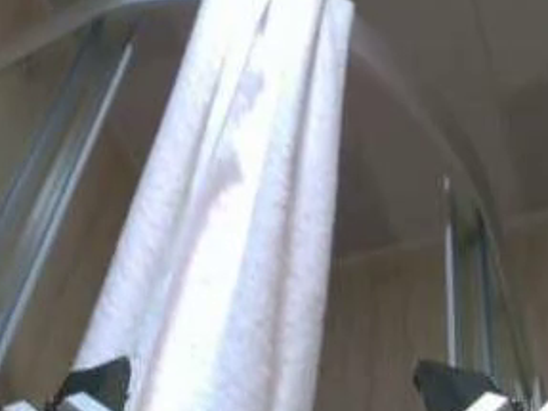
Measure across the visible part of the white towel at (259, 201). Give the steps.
Physical span ≈ 19.8 cm
Endpoints: (141, 186), (334, 211)
Apparent span = √((334 - 141)² + (211 - 186)²) = 195 px
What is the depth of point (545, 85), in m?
1.274
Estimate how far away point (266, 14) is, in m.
0.772
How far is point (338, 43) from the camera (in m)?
0.810
